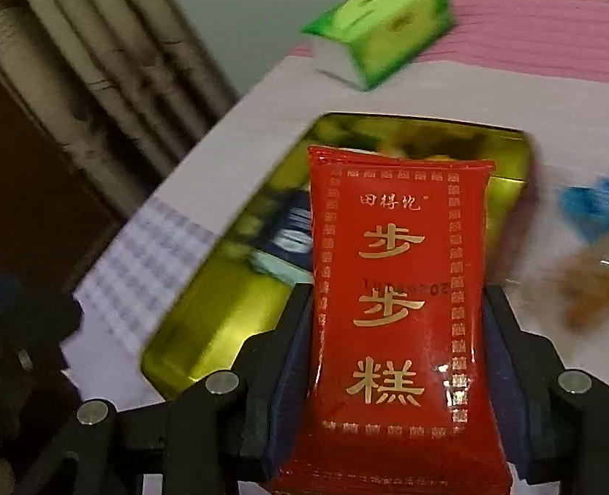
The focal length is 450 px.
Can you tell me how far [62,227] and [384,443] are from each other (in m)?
1.158

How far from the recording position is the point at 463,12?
42.9 centimetres

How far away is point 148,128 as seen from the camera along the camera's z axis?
0.994 metres

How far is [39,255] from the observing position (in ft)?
3.455

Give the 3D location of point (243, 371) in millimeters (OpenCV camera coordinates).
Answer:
(-13, 25, 91)

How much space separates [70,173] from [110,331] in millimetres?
712

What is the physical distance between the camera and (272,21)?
0.758 meters

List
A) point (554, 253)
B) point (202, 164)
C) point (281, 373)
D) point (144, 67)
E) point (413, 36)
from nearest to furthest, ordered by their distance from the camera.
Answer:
1. point (281, 373)
2. point (554, 253)
3. point (413, 36)
4. point (202, 164)
5. point (144, 67)

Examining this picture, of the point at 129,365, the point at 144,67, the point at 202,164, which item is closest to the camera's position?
the point at 129,365

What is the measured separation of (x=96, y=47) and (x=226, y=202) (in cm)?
69.4

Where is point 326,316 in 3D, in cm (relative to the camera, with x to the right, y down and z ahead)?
(0.5, 1.8, 11.5)

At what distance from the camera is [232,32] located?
880mm

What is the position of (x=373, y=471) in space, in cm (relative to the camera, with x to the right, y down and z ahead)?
(1.4, 5.5, 9.9)

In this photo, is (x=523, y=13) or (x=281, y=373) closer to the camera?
(x=281, y=373)

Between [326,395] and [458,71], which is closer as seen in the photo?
[326,395]

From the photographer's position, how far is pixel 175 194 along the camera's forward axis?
474mm

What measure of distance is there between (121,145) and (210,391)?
3.377ft

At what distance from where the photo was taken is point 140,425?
0.079 m

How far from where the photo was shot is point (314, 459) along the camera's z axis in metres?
0.102

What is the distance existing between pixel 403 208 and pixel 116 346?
1.109ft

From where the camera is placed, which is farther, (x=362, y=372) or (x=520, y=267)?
(x=520, y=267)

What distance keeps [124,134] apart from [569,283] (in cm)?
99.1

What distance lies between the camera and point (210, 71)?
1.036 meters
